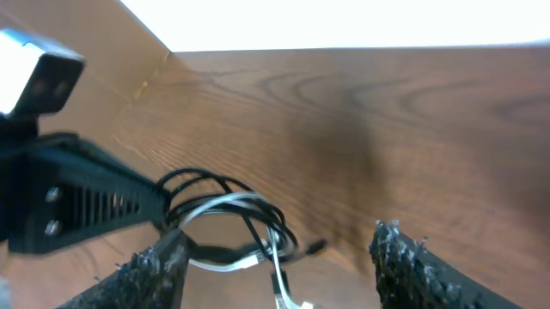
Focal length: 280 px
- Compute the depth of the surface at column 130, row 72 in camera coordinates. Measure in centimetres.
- about 87.2 centimetres
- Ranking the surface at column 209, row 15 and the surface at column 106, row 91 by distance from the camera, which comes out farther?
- the surface at column 106, row 91
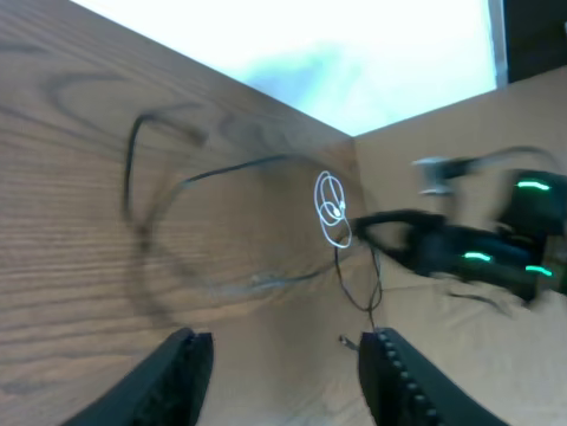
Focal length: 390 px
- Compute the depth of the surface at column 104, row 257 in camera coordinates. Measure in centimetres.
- about 35.5 centimetres
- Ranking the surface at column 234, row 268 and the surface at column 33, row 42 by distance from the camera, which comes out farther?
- the surface at column 234, row 268
